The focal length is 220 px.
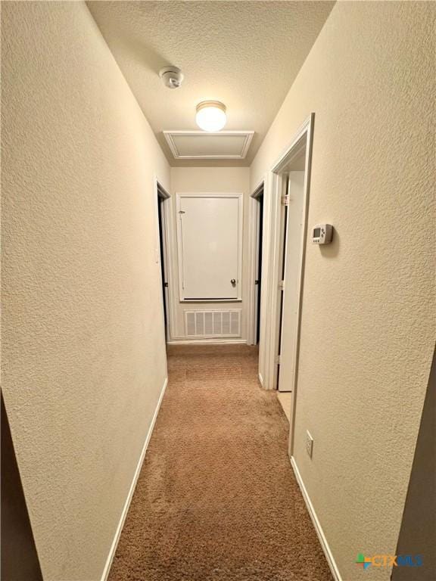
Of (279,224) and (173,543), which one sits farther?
(279,224)

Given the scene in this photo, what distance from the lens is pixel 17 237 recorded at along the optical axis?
22.2 inches

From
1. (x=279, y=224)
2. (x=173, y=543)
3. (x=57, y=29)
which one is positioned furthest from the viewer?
(x=279, y=224)

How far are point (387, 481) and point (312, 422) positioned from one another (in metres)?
0.52

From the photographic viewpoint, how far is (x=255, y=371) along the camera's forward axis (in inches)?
106

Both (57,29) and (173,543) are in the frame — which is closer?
(57,29)

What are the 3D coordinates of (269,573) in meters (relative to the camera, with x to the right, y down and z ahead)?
(0.23, 1.28, 1.01)

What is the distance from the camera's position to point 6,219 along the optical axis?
0.53 metres

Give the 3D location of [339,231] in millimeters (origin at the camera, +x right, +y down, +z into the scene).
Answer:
(500, -245, 917)

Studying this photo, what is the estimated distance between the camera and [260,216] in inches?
120

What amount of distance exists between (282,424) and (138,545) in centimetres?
121

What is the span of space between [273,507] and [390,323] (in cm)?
130

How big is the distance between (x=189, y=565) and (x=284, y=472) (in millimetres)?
709

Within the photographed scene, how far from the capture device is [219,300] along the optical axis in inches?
128

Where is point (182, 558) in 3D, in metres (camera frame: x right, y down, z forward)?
(-0.17, 1.27, 1.05)

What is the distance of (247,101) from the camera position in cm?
157

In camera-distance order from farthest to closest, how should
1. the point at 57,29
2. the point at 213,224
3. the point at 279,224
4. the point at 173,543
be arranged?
1. the point at 213,224
2. the point at 279,224
3. the point at 173,543
4. the point at 57,29

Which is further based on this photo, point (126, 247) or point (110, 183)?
point (126, 247)

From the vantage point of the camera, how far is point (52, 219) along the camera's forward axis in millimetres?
692

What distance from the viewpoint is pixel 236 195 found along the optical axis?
297 cm

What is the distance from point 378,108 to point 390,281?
1.75 ft

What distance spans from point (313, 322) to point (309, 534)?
108cm

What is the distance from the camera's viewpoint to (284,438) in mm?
1723
